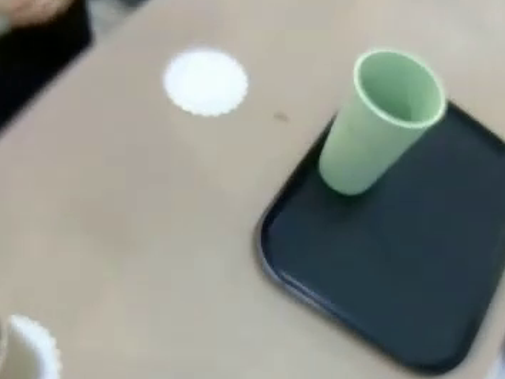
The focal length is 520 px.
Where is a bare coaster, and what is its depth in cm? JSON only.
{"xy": [207, 80], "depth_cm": 58.9}
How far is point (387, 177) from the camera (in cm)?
57.8
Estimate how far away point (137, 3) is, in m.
1.588
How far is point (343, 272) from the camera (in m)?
0.534
